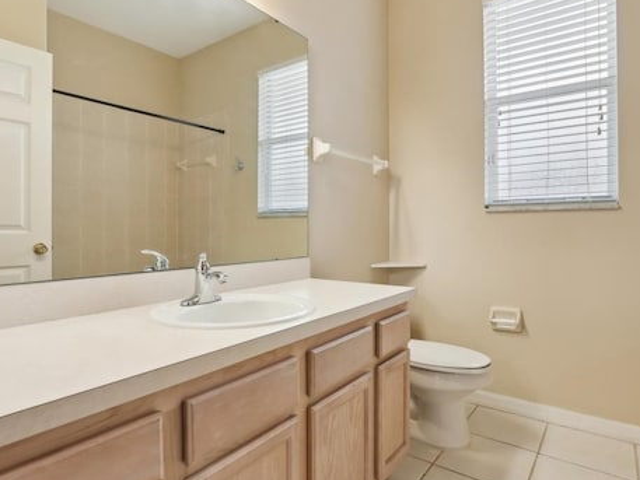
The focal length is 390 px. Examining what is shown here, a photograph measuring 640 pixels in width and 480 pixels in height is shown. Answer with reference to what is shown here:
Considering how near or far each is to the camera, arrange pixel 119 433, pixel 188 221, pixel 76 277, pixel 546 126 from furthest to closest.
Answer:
pixel 546 126, pixel 188 221, pixel 76 277, pixel 119 433

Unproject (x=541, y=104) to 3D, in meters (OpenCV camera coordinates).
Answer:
(1.19, -0.73, 2.07)

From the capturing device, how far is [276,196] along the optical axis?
1.78m

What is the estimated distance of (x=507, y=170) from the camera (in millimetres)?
2175

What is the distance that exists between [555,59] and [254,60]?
1580 millimetres

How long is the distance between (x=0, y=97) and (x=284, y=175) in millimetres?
1052

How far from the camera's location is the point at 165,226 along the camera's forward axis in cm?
135

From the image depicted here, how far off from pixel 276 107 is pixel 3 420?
1.54 m

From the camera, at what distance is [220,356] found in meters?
0.80

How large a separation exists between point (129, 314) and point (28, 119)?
0.57 m

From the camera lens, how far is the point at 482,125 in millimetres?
2233

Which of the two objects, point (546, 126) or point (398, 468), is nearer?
point (398, 468)

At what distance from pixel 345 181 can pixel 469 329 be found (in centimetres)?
114

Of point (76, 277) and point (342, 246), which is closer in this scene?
point (76, 277)

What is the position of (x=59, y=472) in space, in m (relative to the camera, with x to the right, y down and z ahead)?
(-0.38, 0.34, 0.59)

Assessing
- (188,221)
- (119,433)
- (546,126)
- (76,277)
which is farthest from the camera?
(546,126)

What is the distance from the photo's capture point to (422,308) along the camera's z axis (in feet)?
8.10

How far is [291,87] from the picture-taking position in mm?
1836

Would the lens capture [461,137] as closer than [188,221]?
No

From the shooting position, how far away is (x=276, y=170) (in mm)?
1781

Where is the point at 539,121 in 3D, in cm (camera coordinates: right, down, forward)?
(119, -64, 208)

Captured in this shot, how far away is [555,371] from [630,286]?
574 millimetres

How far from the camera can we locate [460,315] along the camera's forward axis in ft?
7.64
